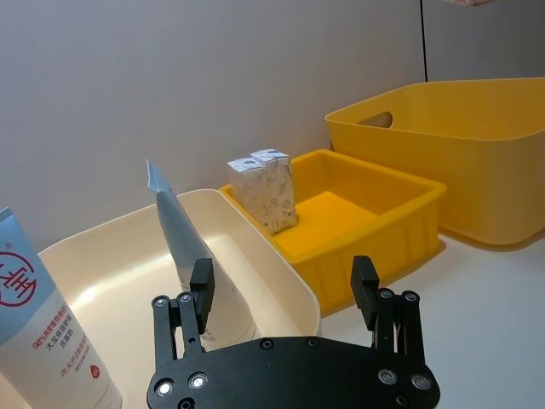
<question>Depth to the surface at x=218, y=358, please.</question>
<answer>0.121 metres, roughly.</answer>
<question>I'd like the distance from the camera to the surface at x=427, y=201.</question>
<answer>I'd say 0.303 metres.</answer>
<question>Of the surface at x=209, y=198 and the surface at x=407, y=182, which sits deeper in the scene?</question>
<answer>The surface at x=209, y=198 is the farther one.</answer>
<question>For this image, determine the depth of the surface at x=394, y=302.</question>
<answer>Roughly 0.155 metres from the viewpoint.</answer>
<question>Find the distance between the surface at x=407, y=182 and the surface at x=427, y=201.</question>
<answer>Around 0.056 metres, point to point.</answer>
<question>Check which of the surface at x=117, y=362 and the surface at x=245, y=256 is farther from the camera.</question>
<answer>Looks like the surface at x=245, y=256.</answer>
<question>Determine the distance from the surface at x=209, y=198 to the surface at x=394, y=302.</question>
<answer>0.343 metres</answer>
